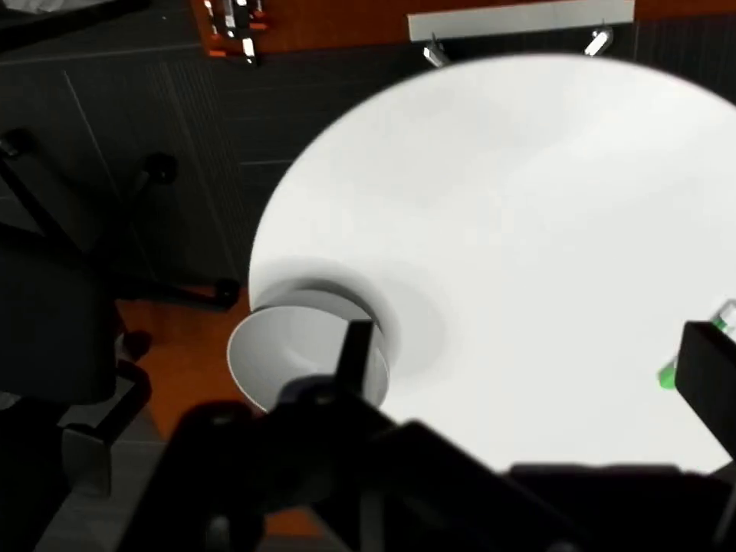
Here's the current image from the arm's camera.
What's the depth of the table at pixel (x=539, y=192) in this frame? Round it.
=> 0.50 m.
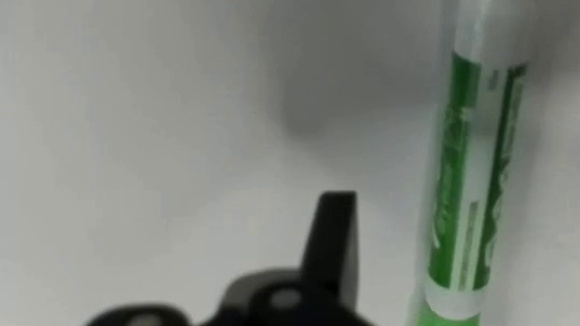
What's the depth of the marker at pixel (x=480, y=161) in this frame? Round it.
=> 0.18 m.
